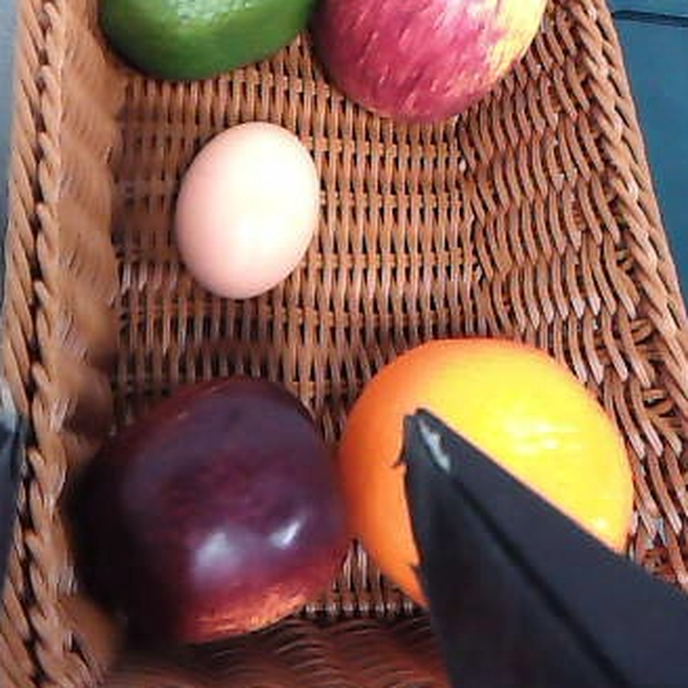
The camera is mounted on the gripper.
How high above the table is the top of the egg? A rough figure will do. It reaches 49mm.
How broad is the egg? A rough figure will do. Somewhere near 43mm.
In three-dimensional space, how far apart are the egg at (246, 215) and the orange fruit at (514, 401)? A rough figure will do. Close to 91mm.
